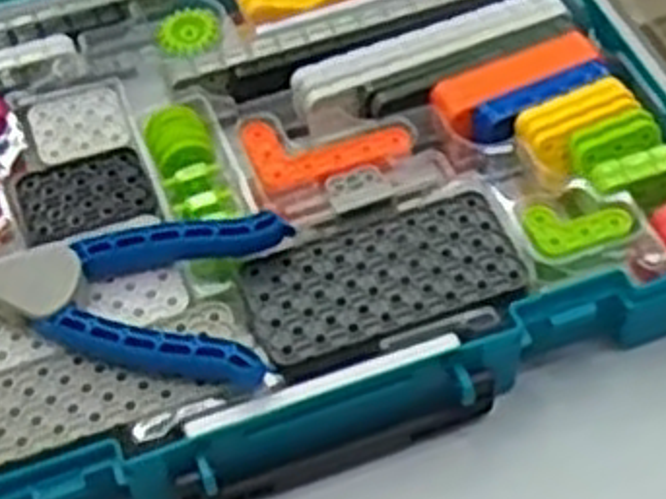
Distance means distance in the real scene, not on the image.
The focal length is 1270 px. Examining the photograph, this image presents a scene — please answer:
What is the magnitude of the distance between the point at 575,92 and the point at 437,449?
0.164m

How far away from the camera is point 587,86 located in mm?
529

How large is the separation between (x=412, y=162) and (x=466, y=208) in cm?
3.6

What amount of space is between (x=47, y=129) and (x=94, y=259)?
8.8cm

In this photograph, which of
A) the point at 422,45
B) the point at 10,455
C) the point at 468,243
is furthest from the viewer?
the point at 422,45

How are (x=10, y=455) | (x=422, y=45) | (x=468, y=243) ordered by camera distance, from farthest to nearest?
1. (x=422, y=45)
2. (x=468, y=243)
3. (x=10, y=455)

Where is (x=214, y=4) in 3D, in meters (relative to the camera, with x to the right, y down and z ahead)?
(-0.055, -0.114, 0.590)

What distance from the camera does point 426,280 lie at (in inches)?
18.54

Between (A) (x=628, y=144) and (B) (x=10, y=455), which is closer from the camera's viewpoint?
(B) (x=10, y=455)

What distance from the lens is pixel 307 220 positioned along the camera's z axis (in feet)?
1.625

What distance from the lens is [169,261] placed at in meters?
0.476

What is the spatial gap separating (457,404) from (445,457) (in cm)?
2.0

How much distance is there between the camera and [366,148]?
0.519 meters

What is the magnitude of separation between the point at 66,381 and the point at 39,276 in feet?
0.136

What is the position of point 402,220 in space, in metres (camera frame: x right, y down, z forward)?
(0.027, -0.011, 0.489)

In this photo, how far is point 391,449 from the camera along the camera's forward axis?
1.523ft

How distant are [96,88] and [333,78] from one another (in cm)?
10.3

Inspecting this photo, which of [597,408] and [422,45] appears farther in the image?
[422,45]

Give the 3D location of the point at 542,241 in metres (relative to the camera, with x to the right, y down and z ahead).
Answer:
(0.080, -0.003, 0.480)

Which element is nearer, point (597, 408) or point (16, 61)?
point (597, 408)

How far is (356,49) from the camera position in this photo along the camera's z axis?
0.547 meters

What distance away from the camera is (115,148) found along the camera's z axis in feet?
1.726

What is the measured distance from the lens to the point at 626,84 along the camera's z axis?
1.748ft
